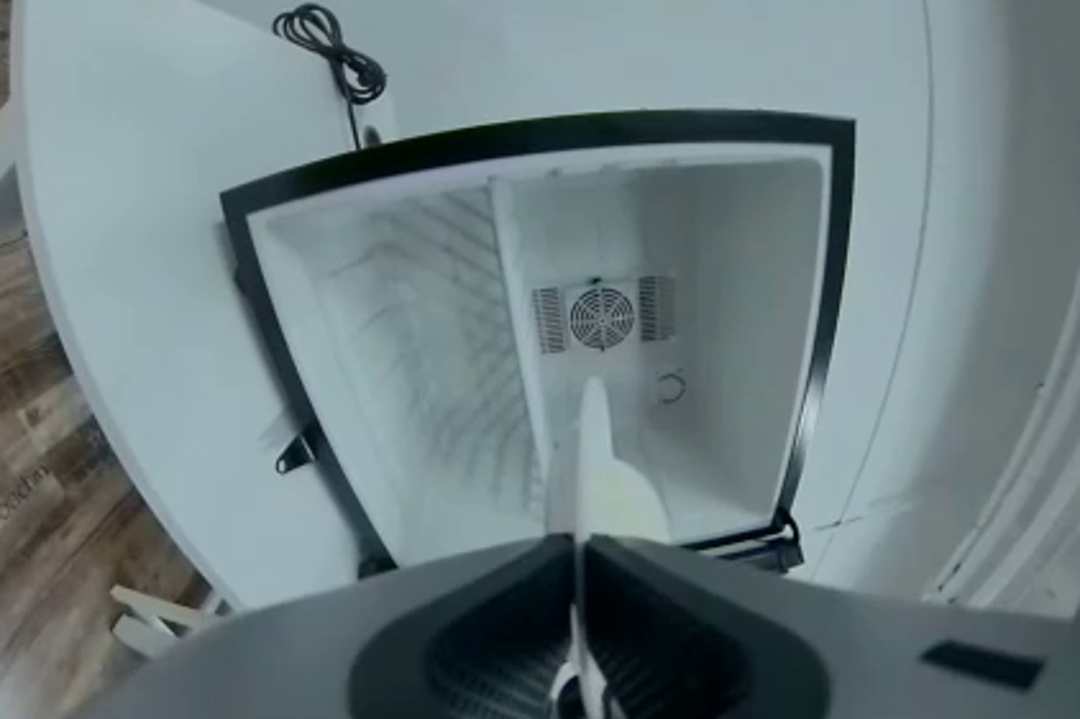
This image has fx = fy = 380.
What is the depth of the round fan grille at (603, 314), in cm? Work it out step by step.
True span ~ 7.9 cm
Endpoints: (578, 340), (623, 295)
Span in the image = sqrt((623 - 578)**2 + (340 - 295)**2) = 64 px
Depth = focal length * true span / span in the image = 380 * 7.9 / 64 = 46.9 cm
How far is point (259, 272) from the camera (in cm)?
22.8
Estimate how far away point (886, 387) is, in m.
1.174
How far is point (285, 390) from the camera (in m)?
0.289
